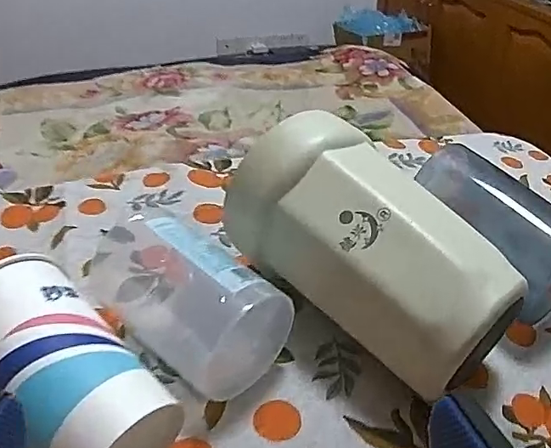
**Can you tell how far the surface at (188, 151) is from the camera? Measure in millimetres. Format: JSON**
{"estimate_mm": 973}

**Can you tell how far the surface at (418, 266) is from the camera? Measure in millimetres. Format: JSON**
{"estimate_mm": 204}

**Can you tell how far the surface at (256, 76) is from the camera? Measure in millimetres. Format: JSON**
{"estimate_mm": 1329}

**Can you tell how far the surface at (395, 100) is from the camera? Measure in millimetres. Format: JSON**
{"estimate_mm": 1220}

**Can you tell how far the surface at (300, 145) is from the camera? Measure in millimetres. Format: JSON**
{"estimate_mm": 242}

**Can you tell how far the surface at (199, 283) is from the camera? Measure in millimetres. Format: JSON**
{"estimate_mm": 208}

